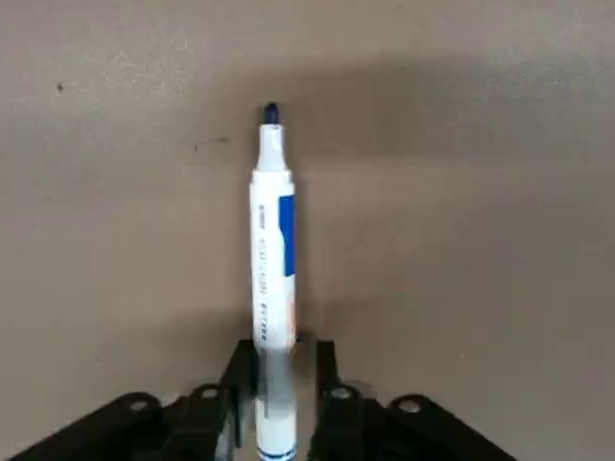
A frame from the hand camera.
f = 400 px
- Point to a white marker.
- [273, 280]
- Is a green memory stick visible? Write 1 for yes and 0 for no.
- 0
